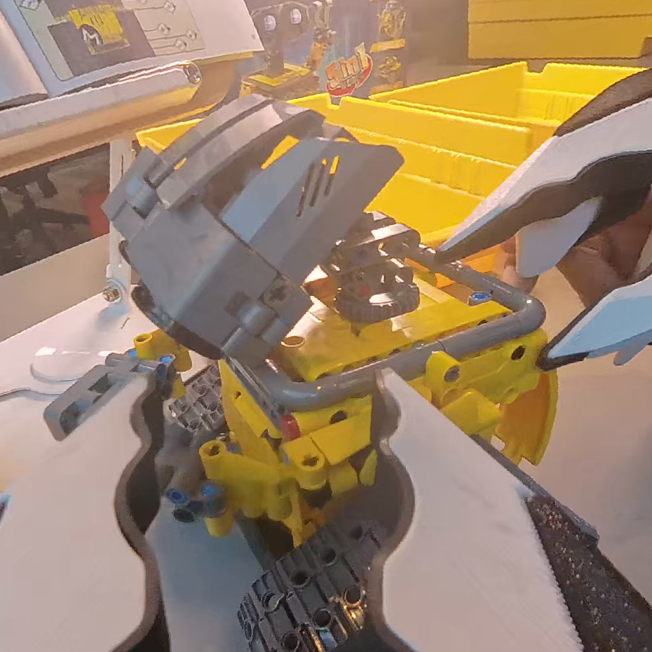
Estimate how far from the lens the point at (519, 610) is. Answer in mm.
The camera is 71 millimetres from the point at (519, 610).
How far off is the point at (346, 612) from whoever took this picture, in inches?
Depth: 6.1 inches.
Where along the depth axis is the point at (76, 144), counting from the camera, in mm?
About 315 millimetres.
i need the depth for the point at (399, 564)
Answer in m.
Close to 0.077 metres.
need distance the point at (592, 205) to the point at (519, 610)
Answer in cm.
Around 20.7 centimetres.
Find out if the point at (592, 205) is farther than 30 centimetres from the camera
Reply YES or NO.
NO
